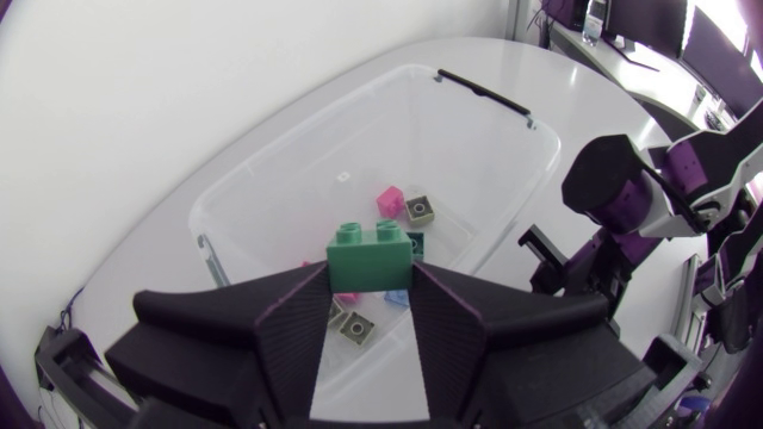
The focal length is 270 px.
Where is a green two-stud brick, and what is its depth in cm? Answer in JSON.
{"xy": [371, 253], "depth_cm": 9.5}
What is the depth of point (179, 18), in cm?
29.6
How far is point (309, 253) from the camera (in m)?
0.33
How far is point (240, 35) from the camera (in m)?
0.40
